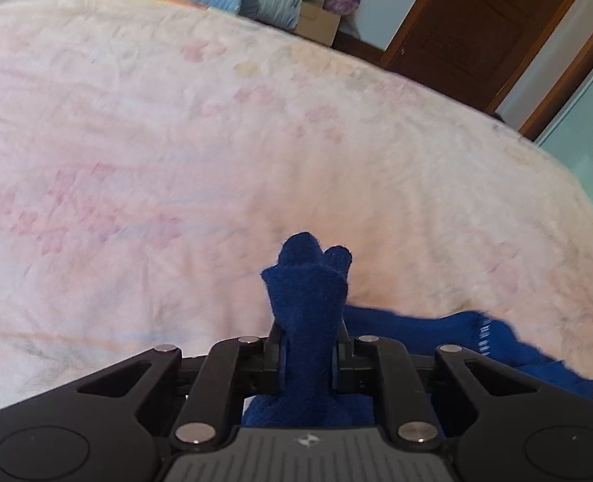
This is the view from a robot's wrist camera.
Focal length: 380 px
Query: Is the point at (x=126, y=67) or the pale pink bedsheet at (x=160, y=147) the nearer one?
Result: pale pink bedsheet at (x=160, y=147)
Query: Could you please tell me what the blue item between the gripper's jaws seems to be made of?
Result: It seems to be made of soft fabric.
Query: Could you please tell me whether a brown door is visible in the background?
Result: Yes, a dark brown door can be seen in the background.
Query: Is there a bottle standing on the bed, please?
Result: No, there is no bottle to be seen on the bed.
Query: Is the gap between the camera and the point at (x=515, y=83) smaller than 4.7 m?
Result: Yes
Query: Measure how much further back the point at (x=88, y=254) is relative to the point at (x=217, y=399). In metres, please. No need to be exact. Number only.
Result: 0.14
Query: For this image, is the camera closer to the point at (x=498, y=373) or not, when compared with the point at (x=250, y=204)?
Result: Yes
